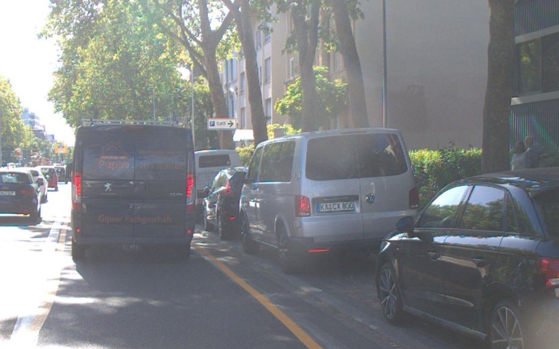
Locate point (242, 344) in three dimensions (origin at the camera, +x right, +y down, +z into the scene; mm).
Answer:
(-329, 1431, 7658)

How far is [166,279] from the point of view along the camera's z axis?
12.1 m

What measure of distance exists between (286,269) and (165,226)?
2.12 meters

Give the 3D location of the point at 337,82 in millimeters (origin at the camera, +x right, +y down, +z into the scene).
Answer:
(3048, -4677, 46771)

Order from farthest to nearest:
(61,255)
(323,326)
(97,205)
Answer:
1. (61,255)
2. (97,205)
3. (323,326)

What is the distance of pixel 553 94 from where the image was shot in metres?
24.8

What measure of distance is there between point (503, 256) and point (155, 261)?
8403mm

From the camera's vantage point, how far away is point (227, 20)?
36.7 metres

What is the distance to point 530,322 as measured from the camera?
6123 mm

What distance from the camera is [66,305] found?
9.53 metres

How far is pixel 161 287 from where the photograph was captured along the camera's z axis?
11.0 metres

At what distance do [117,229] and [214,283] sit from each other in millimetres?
2582

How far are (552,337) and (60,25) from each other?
3303 centimetres

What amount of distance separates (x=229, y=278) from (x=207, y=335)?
4123 mm

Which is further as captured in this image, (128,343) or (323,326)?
(323,326)

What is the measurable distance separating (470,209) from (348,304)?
2.99 m

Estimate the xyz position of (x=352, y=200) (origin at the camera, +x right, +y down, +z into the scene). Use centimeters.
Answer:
(100, 34, 1207)

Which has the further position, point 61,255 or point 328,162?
point 61,255

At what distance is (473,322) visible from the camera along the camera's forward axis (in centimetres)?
695

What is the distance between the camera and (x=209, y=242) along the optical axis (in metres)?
17.6

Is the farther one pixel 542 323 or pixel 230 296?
pixel 230 296

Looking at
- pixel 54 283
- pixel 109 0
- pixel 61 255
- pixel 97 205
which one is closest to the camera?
pixel 54 283

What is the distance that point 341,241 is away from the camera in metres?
11.9
